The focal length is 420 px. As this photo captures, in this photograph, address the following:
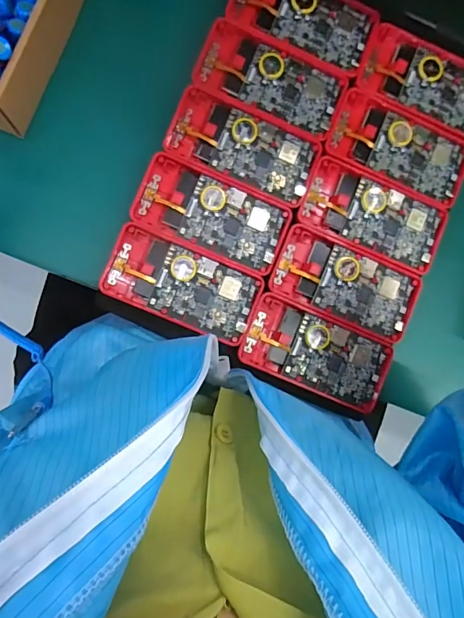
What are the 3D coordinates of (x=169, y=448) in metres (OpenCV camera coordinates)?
(-0.027, 0.059, 0.177)

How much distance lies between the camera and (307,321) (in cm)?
35.2

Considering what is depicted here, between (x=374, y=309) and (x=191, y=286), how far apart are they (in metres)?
0.156

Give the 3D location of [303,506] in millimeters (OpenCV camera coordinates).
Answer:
(32, 90, 191)

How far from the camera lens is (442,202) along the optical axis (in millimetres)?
369

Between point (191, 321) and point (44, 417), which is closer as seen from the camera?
point (44, 417)

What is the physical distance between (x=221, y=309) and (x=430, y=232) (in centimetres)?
19.3

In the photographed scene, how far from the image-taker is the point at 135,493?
16.0 cm

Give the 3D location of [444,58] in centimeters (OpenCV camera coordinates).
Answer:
(18.5, -21.8, 37.7)

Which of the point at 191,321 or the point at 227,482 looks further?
the point at 191,321

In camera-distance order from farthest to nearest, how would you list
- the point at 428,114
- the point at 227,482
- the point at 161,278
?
the point at 428,114 > the point at 161,278 > the point at 227,482

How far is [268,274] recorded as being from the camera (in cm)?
35.0

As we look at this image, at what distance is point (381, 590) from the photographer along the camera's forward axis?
0.548ft

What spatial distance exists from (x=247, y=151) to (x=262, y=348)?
0.164 metres

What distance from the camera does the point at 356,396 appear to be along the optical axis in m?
0.355

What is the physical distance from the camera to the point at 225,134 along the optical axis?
35.2cm

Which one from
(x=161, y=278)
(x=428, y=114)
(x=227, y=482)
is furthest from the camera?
(x=428, y=114)

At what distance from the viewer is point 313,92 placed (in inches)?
14.38

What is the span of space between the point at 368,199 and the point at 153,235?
182mm

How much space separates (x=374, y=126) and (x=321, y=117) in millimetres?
47

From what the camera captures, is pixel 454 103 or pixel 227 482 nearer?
pixel 227 482

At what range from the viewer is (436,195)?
1.226 feet

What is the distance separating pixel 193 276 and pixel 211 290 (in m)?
0.018
